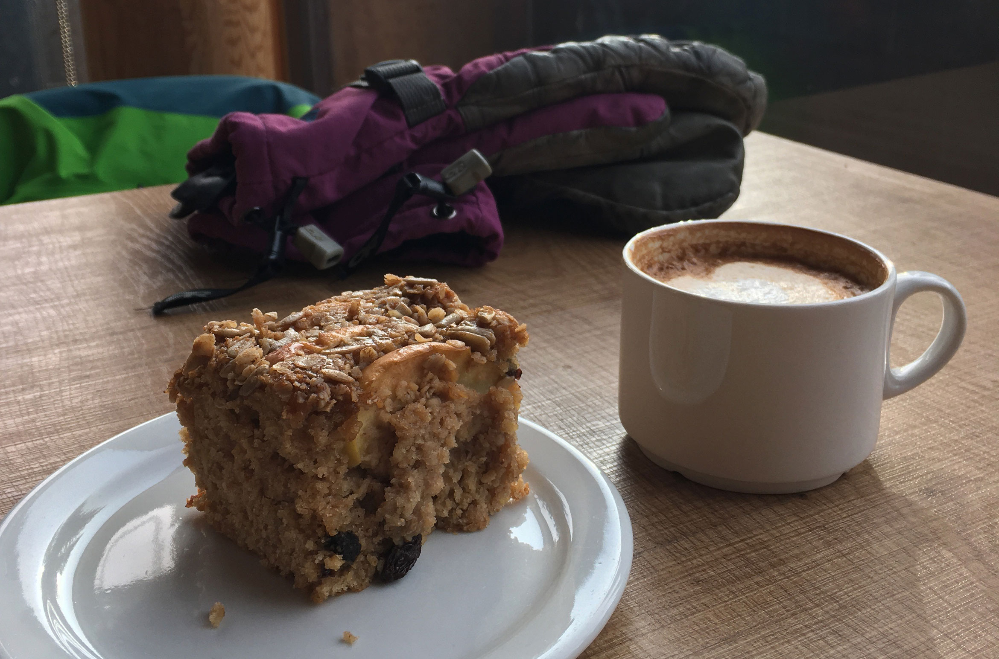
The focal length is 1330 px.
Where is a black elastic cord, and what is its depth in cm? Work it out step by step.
Position in the image: (265, 265)
Edge pixels: (153, 314), (307, 183)
Span in pixels = √((307 − 153)² + (314 − 183)²) = 202 px
Actual span ≈ 8.0 cm
Distance = focal length × actual span ÷ span in pixels = 1330 × 8.0 ÷ 202 = 52.7 cm
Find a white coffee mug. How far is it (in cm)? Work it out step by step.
Position in the image: (765, 364)
Edge pixels: (618, 387), (960, 340)
Span in pixels = √((960 − 618)² + (387 − 340)²) = 345 px
Actual span ≈ 9.8 cm
Distance = focal length × actual span ÷ span in pixels = 1330 × 9.8 ÷ 345 = 37.8 cm
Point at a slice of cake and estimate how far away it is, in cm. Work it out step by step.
Position in the image: (354, 431)
Edge pixels: (192, 469), (518, 385)
Span in pixels = √((518 − 192)² + (469 − 385)²) = 337 px
Actual span ≈ 9.2 cm
Distance = focal length × actual span ÷ span in pixels = 1330 × 9.2 ÷ 337 = 36.3 cm
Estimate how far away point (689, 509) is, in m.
0.383
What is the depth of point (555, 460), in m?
0.385
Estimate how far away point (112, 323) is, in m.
0.494
